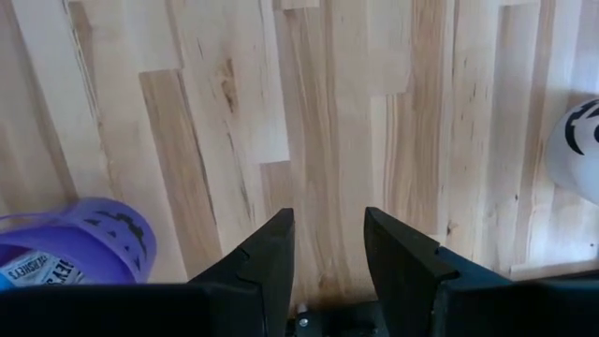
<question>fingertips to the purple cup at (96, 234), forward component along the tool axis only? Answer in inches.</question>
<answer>4 in</answer>
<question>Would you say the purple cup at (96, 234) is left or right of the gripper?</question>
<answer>left</answer>
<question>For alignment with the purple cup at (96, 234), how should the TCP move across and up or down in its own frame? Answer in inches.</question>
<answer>7 in left, then 3 in down</answer>
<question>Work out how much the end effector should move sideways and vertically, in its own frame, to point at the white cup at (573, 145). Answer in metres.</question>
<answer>0.27 m right, then 0.03 m down</answer>
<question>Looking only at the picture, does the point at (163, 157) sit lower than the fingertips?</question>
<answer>no</answer>
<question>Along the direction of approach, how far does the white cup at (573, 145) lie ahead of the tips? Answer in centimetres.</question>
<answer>20 cm</answer>
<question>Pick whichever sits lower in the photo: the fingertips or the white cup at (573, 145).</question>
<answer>the fingertips</answer>
